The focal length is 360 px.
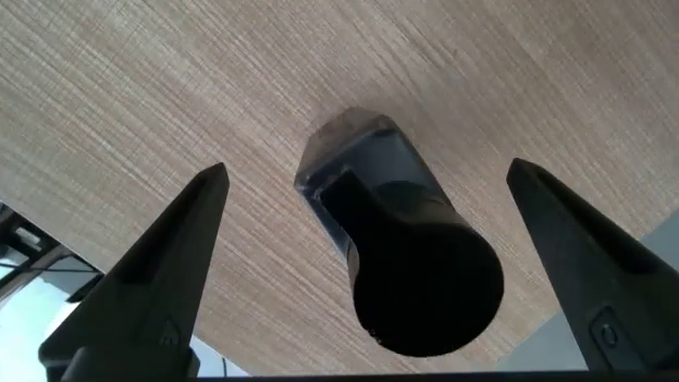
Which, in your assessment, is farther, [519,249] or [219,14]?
[519,249]

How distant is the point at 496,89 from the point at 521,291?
12.5cm

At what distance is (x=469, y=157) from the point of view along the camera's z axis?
197 millimetres

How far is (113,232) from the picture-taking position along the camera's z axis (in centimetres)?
19.6

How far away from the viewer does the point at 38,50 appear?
0.565 ft

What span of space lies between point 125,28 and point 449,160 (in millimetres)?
179

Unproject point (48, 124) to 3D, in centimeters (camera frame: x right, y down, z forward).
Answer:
(-14.9, -3.4, 18.0)

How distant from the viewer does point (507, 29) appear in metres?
0.182

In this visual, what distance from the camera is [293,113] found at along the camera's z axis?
0.187m

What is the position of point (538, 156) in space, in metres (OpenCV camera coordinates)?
(0.112, -0.020, 0.199)

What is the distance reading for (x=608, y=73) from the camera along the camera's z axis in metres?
0.190

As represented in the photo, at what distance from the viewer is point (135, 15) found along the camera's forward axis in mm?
171

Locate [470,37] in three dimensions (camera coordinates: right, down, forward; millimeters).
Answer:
(68, -79, 182)

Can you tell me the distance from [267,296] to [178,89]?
0.125m

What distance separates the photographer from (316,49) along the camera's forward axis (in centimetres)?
18.0

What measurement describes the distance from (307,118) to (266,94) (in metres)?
0.024

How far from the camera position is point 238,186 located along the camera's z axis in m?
0.194

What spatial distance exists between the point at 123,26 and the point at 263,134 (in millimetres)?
84

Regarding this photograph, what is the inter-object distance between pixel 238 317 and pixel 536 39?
227 millimetres
